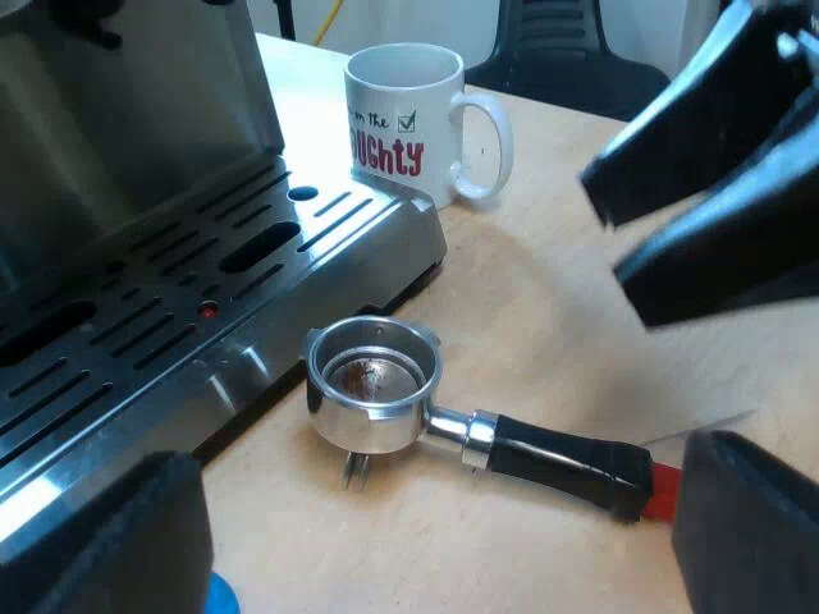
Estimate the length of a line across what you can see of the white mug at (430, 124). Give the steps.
Actual size ≈ 11.0 cm
Edges: (348, 129), (508, 120)
Apparent size = √((508 - 348)² + (129 - 120)²) = 160 px
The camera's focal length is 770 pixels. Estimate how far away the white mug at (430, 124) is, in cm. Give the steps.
Depth = focal length · actual size / apparent size = 770 · 11.0 / 160 = 52.9 cm
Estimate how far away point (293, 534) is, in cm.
34.7
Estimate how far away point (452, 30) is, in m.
1.38
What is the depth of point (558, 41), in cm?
116.1
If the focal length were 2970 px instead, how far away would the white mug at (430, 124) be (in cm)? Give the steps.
Depth = focal length · actual size / apparent size = 2970 · 11.0 / 160 = 204.2 cm
